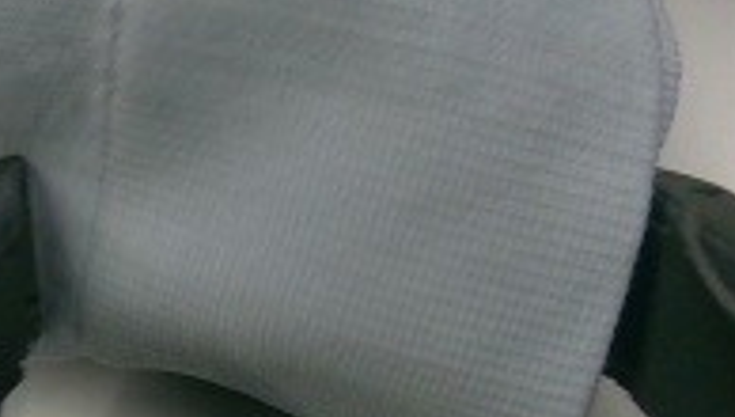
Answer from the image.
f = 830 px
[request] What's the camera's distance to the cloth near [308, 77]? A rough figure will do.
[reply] 0.09 m
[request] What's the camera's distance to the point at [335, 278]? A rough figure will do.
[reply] 0.10 m
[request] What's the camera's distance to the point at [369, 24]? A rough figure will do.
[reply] 0.09 m
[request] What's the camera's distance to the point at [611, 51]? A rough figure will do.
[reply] 0.09 m
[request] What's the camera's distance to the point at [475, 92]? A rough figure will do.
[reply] 0.09 m
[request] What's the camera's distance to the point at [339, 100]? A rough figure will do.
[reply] 0.09 m
